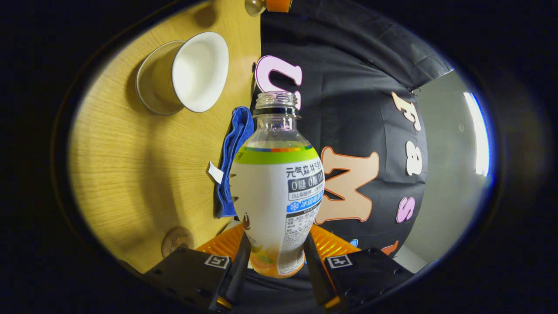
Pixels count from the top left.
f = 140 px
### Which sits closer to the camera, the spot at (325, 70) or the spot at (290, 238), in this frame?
The spot at (290, 238), it seems.

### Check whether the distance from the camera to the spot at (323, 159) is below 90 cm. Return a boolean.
true

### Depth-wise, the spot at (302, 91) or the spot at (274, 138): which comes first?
The nearer one is the spot at (274, 138).

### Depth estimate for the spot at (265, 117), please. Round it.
8 cm or so.

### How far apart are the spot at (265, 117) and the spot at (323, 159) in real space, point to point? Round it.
The distance is about 60 cm.

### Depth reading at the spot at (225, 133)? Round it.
The depth is 41 cm.

